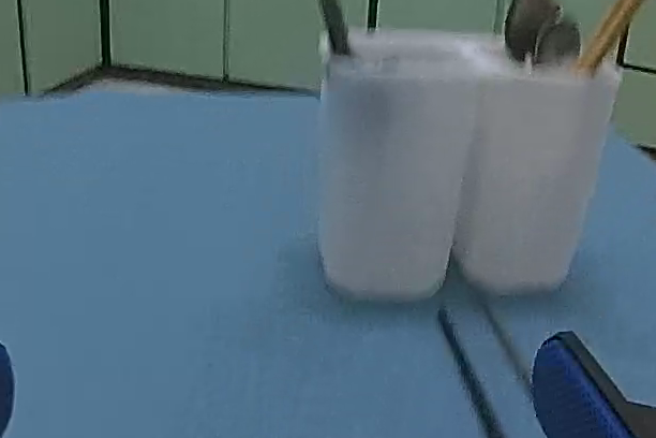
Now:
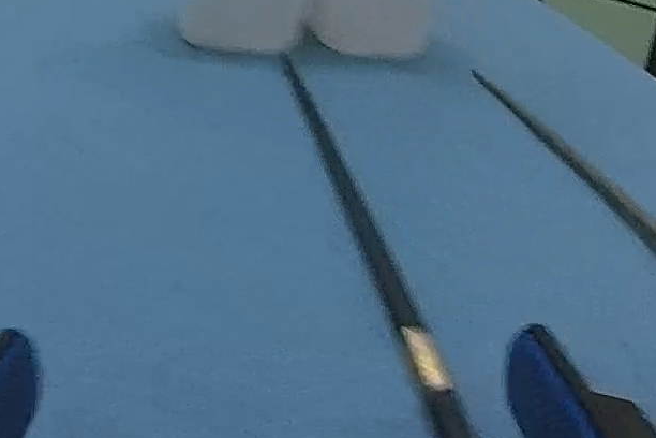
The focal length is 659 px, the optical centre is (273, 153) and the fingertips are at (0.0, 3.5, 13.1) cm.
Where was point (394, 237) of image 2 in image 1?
out of view
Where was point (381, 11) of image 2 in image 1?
[532, 244]
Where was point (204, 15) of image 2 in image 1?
[351, 262]
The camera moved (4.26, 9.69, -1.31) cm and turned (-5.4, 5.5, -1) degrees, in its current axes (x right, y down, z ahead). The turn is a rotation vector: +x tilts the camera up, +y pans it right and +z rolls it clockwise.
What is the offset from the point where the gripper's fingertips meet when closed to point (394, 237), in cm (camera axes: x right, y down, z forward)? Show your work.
Same point in image 1: out of view, so can't triangulate
Depth by eye ~ 21.5 cm
Right of the camera = (x - centre x) * depth / focal length = (394 - 273) * 21.5 / 659 = 3.9 cm
Down from the camera = (y - centre y) * depth / focal length = (237 - 153) * 21.5 / 659 = 2.7 cm
From the fingertips = (right, down, depth) - fingertips = (3.9, 2.7, 21.5) - (0.0, 3.5, 13.1) = (3.9, -0.8, 8.4) cm
Between the fingers? no
